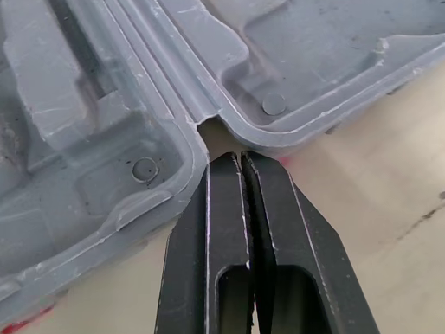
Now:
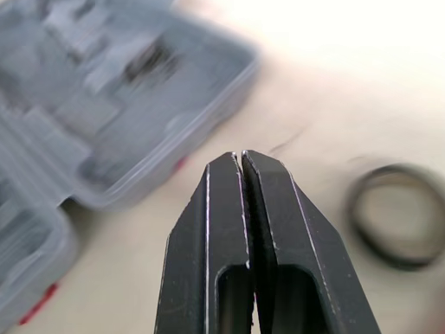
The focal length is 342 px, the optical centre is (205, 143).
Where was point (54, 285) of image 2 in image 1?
hidden
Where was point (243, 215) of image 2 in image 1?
on the gripper
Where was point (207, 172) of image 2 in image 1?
on the gripper
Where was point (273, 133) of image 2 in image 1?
out of view
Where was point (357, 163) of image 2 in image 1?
out of view
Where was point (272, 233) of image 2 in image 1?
on the gripper
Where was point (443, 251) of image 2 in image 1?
out of view
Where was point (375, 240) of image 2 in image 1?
out of view
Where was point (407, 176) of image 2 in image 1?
out of view
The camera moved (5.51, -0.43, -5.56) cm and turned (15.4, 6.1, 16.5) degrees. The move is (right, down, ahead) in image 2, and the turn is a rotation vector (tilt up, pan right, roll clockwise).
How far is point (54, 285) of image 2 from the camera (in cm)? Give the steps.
Match in image 1: hidden, so can't triangulate
Estimated depth ≈ 14.7 cm
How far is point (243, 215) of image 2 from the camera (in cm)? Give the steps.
Match in image 1: it moves with the camera, so can't triangulate
Estimated depth ≈ 6.6 cm
